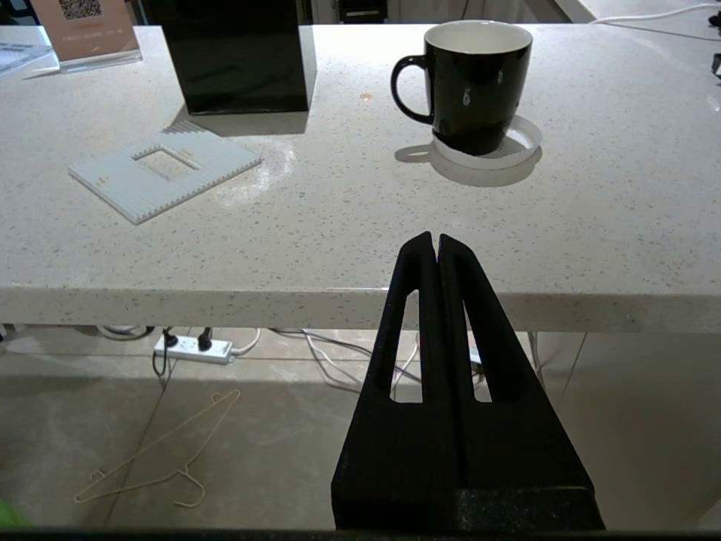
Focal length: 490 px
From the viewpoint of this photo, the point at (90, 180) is 0.474 metres away.
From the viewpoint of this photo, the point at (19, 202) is 0.458 metres away.
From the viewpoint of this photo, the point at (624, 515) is 0.708 metres away.
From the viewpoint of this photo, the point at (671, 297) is 0.325 metres away.
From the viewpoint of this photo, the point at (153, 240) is 0.403 metres away.
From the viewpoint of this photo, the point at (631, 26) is 0.749 metres away.
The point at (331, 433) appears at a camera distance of 1.129 metres.
